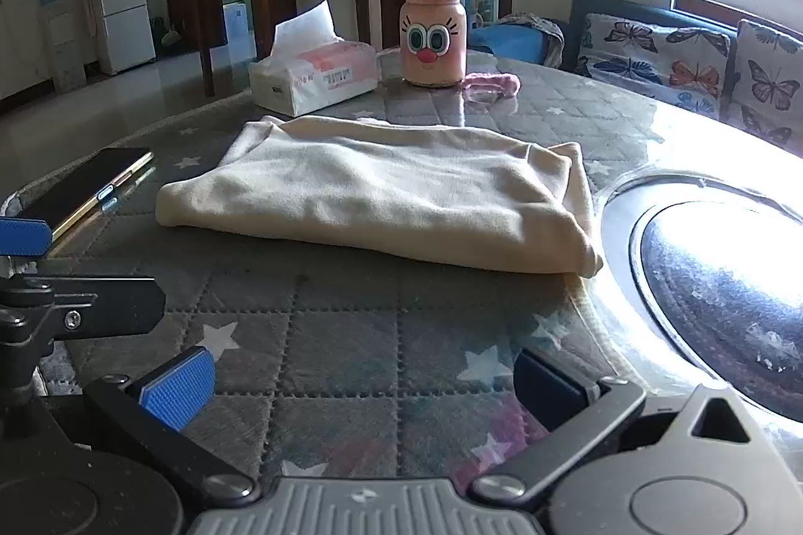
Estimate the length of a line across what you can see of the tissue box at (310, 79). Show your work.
Physical span: about 14.5 cm
Opposite edges: (252, 92), (377, 66)
Apparent span = sqrt((377 - 252)^2 + (92 - 66)^2) = 128 px
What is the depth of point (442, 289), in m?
0.245
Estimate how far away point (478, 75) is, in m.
0.530
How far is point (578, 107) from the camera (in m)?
0.478
